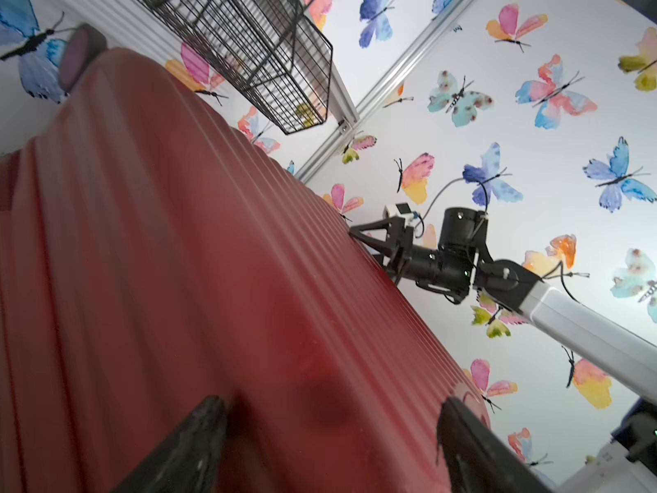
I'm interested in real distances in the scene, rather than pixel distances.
point (x=616, y=366) distance from point (x=563, y=421): 41 cm
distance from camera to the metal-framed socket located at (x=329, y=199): not in this picture
farther target (point (x=643, y=116), point (x=168, y=400)): point (x=643, y=116)
